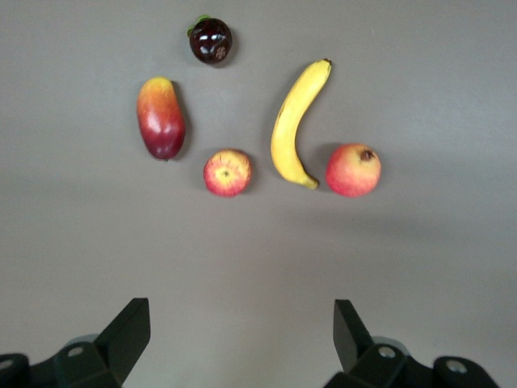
Q1. Relative to the fingertips, is the apple at [352, 174] or the banana nearer?
A1. the apple

